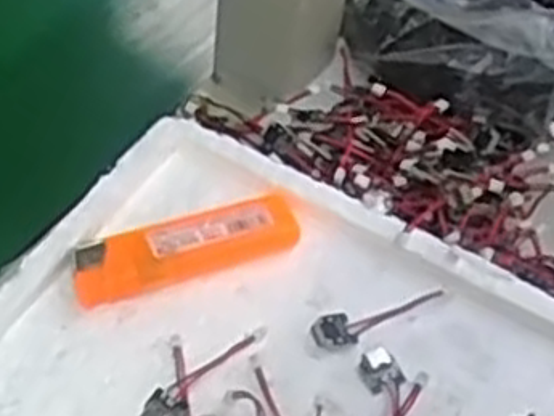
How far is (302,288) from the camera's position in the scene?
37.1 centimetres

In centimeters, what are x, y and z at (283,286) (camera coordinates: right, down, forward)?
(0.2, 2.7, 36.9)

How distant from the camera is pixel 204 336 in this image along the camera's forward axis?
0.35m

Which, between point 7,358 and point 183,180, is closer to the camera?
point 7,358

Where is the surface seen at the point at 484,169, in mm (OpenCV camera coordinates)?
(81, -15, 424)

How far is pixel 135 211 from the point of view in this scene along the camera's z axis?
0.39m

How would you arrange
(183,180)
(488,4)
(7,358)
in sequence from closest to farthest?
(7,358)
(183,180)
(488,4)

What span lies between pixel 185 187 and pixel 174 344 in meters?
0.07

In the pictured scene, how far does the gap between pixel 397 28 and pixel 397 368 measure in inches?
6.31

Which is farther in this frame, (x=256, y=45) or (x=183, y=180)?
(x=256, y=45)

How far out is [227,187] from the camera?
39.1 centimetres

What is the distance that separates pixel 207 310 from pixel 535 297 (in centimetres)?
11.2

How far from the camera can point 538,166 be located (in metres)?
0.43

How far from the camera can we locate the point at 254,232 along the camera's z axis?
1.220ft

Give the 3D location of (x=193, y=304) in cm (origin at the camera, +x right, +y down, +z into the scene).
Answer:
(-2.9, 3.3, 35.9)

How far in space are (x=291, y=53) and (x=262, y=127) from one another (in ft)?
0.11

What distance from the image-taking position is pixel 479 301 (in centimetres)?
36.9

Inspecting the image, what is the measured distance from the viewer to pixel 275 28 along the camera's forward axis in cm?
43.6

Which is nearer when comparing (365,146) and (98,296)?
(98,296)

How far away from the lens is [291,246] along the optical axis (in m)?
0.38

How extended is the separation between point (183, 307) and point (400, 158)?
0.12m

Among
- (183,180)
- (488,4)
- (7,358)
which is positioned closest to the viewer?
(7,358)

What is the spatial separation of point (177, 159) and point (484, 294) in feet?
0.40
